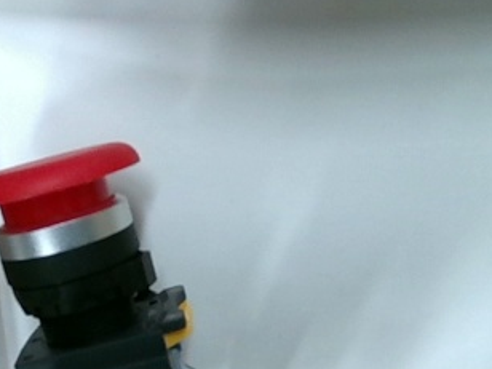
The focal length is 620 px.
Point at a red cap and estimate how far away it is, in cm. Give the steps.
Pixel: (50, 181)
Edge pixels: (41, 158), (60, 221)
Span in the image = √((60 - 41)² + (221 - 158)²) = 66 px
Real span ≈ 1.3 cm
Distance from the camera = focal length × real span / span in the image = 620 × 1.3 / 66 = 12.2 cm
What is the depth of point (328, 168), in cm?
20.9
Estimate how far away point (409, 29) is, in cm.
19.4
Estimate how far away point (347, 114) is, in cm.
20.3
